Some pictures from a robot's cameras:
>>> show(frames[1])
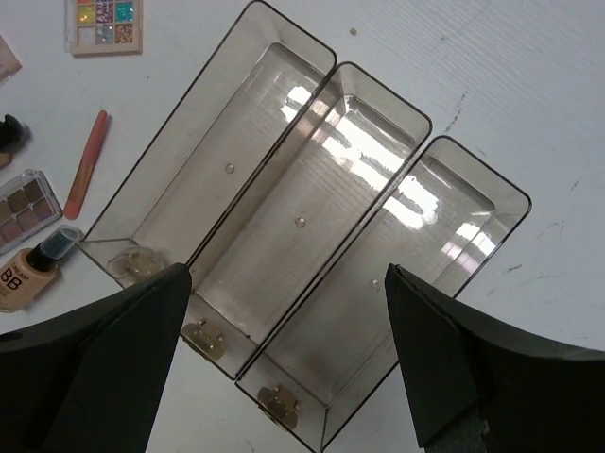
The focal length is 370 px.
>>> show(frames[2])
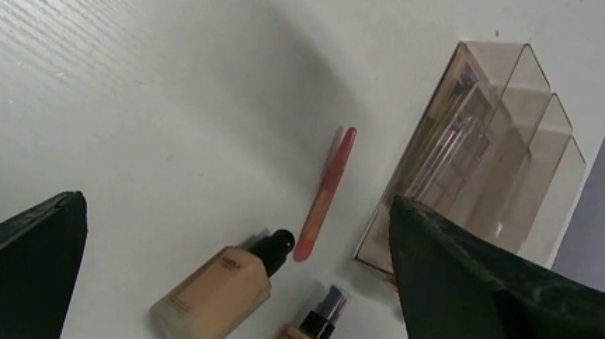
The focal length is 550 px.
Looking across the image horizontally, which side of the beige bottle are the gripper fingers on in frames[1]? Right.
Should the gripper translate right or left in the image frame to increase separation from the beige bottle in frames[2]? Right.
